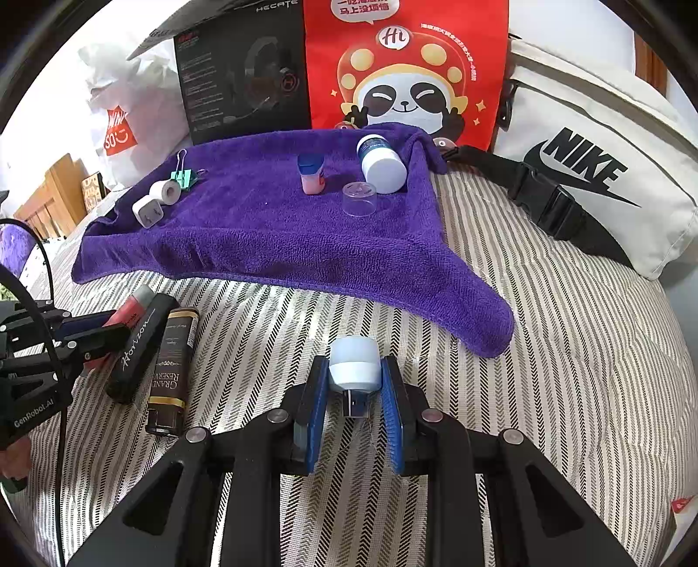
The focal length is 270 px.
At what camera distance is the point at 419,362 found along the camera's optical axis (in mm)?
127

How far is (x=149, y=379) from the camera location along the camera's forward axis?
0.119 m

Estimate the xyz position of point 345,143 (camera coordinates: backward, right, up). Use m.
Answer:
(-0.265, -0.010, 0.170)

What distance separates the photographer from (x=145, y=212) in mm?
204

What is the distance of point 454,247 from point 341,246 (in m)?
0.096

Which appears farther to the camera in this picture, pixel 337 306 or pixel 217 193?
pixel 217 193

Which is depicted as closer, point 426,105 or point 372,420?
point 372,420

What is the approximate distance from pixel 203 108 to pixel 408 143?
0.311 metres

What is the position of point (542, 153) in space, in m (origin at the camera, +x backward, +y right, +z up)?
(-0.209, 0.205, 0.156)

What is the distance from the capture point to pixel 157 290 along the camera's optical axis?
16.3cm

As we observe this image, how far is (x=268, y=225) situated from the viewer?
0.647 ft

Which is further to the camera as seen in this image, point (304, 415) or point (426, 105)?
point (426, 105)

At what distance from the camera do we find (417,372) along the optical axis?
0.124 meters

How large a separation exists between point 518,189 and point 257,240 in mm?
244

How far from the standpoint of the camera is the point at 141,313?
0.454 ft

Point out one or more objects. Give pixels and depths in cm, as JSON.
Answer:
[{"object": "striped quilted bedspread", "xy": [545, 331], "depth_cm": 13.4}]

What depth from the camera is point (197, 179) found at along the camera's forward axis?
27.0 centimetres

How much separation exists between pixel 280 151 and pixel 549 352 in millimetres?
329
